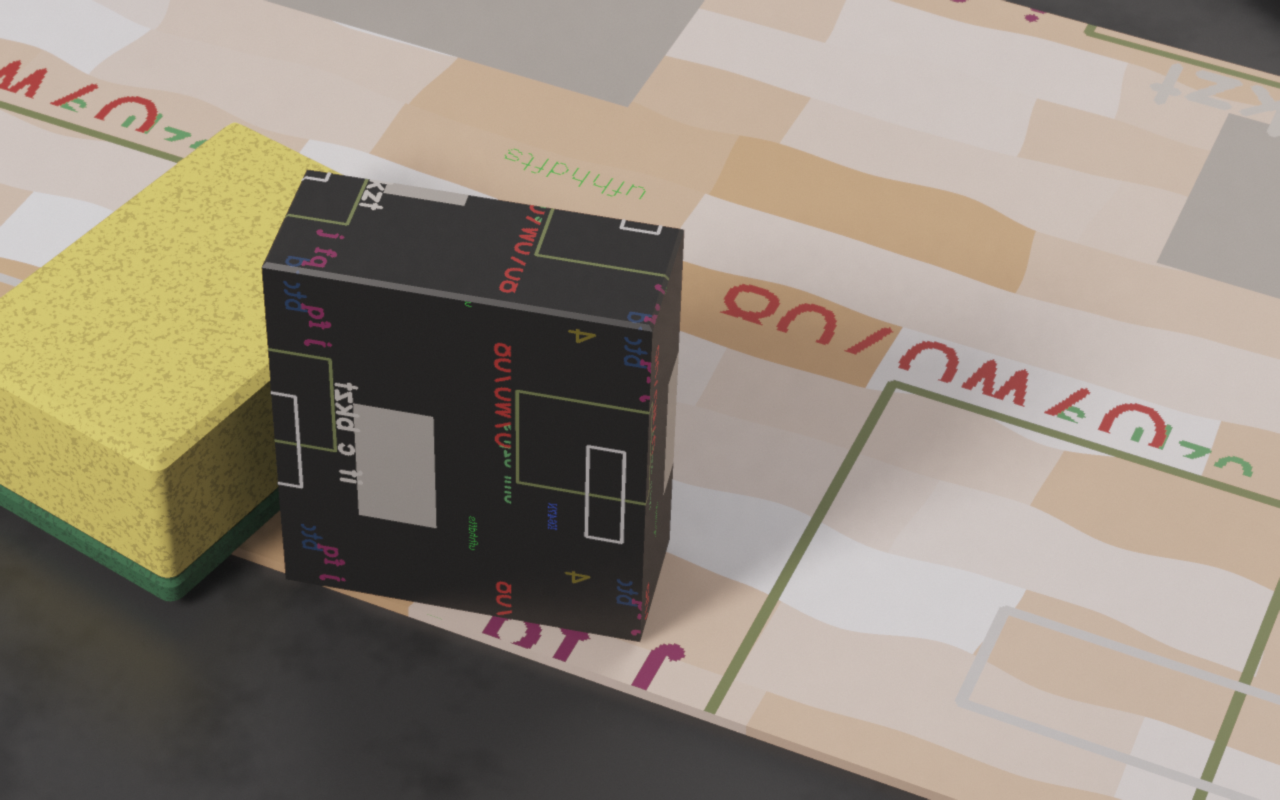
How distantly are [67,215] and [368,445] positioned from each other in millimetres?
147

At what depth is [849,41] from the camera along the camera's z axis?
75.8 centimetres

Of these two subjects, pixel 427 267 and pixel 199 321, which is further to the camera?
pixel 199 321

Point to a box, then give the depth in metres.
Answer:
[474, 401], 0.575 metres

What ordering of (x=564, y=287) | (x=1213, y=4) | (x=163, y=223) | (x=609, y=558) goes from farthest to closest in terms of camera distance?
(x=1213, y=4) > (x=163, y=223) > (x=609, y=558) > (x=564, y=287)

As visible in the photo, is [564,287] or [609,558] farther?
[609,558]

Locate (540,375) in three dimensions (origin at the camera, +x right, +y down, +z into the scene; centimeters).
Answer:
(-1.8, -0.5, 56.7)

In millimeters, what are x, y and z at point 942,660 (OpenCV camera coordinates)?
(60, 52, 611)

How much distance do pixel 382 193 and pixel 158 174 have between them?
15.0cm

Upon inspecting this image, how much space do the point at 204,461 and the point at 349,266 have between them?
0.06 metres

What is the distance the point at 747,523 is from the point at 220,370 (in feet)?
0.37

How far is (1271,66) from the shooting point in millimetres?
759

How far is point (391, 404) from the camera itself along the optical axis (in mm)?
580

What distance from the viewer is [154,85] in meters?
0.74

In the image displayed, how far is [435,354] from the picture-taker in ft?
1.87

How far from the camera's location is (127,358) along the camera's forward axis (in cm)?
61.0

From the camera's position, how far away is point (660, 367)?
572mm

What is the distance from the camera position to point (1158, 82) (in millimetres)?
749
